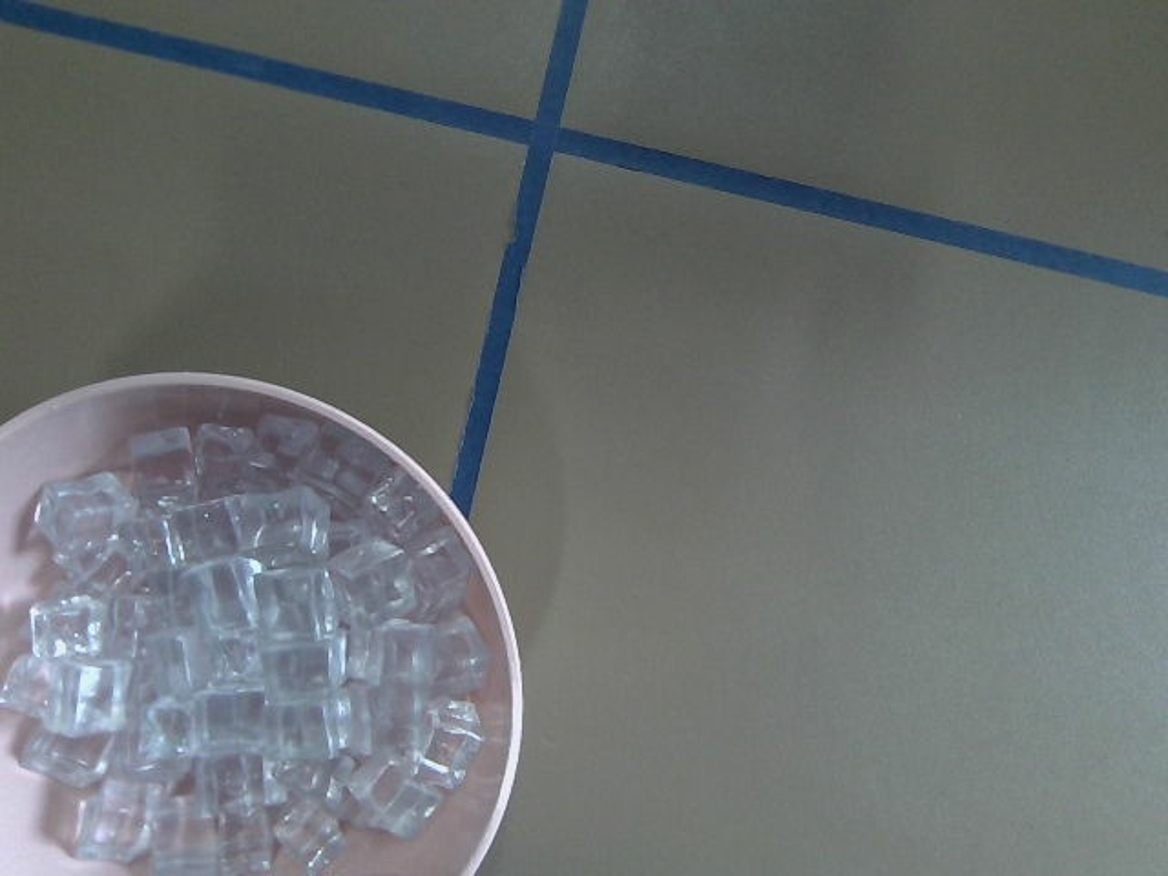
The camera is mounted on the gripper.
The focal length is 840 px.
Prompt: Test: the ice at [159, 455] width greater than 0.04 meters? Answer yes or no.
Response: no

